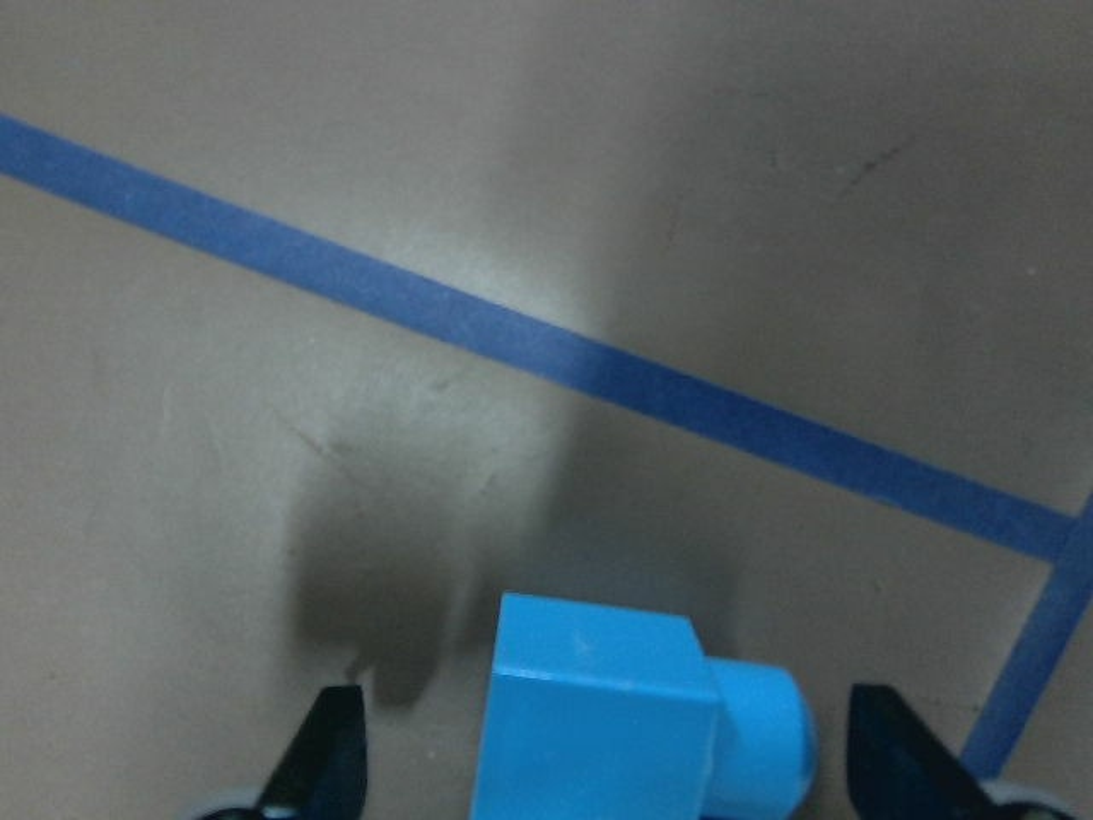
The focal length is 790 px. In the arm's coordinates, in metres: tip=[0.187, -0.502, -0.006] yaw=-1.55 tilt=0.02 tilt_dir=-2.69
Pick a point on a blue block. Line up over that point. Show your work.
Blue block: pixel (612, 725)
Where the gripper would land: (612, 697)
Offset right in the picture ≈ -0.002 m
Offset up in the picture ≈ 0.011 m (measured parallel to the ground, though from here the point appears below the landing spot)
Picture right, in the arm's axes = (cos(yaw), sin(yaw)) = (cos(-1.55), sin(-1.55)) = (0.021, -1.000)
Picture up, in the arm's axes = (-sin(yaw), cos(yaw)) = (1.000, 0.021)
Move = offset right × picture right + offset up × picture up = -0.002 × (0.021, -1.000) + 0.011 × (1.000, 0.021) = (0.011, 0.002) m
Goal = tip + move = (0.187, -0.502) + (0.011, 0.002) = (0.198, -0.500) m
Distance to move = √(0.011² + 0.002²) = 0.011 m
Already lined up (within 0.02 m)? 0.011 < 0.02, so yes
